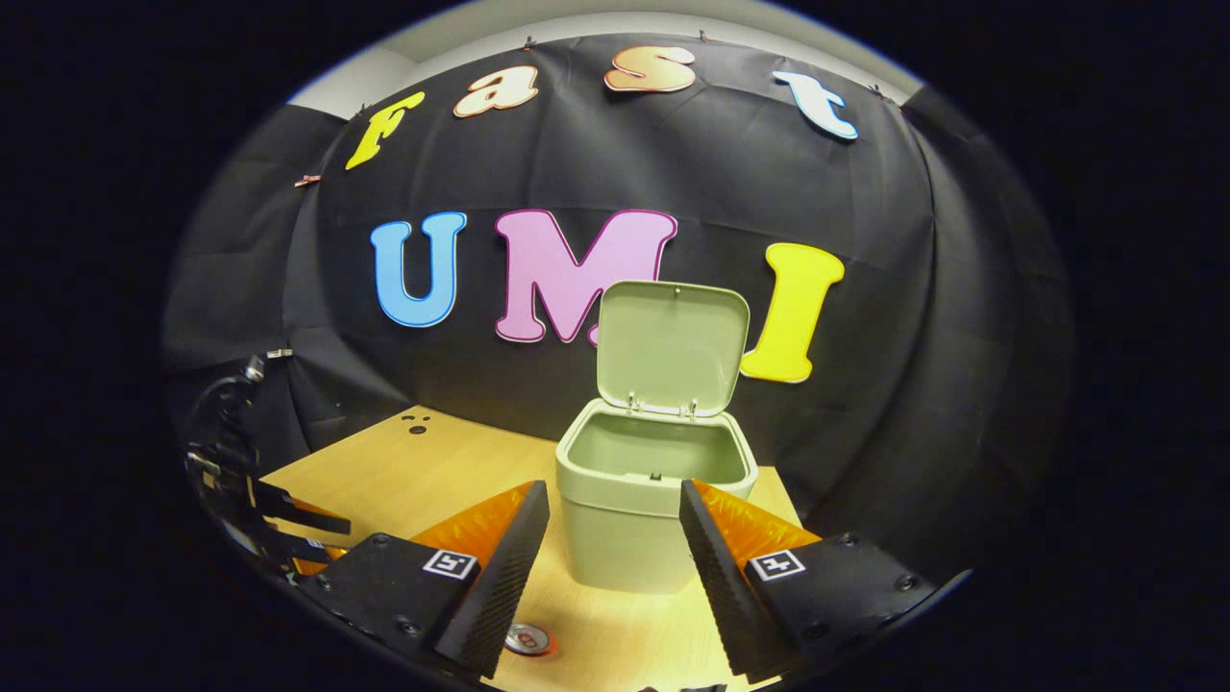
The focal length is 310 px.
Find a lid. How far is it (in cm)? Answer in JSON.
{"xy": [673, 325], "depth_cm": 38.7}
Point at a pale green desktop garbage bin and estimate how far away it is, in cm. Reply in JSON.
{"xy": [655, 435], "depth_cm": 44.3}
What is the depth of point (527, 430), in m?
0.780
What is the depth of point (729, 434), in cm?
36.4
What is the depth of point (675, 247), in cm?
50.0
